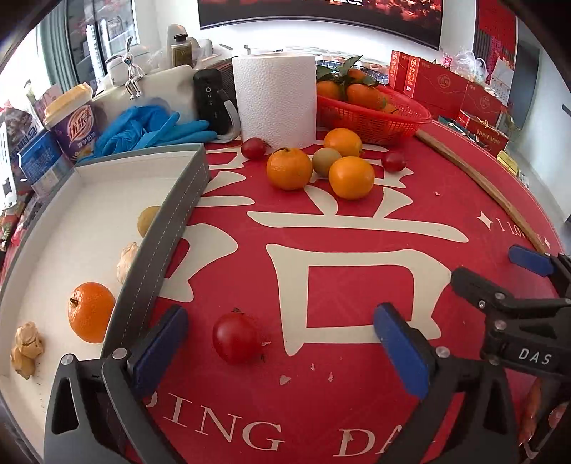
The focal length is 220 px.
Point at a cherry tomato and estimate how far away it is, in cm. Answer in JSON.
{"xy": [236, 343], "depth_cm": 8.0}
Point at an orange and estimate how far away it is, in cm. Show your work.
Position in the image: (288, 168)
Opposite edges: (266, 169), (312, 169)
Span in pixels = 312 − 266 = 46 px
True span ≈ 3.1 cm
Depth = focal length × true span / span in pixels = 220 × 3.1 / 46 = 14.8 cm
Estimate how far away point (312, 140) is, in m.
0.19
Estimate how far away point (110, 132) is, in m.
0.17
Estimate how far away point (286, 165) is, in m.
0.14
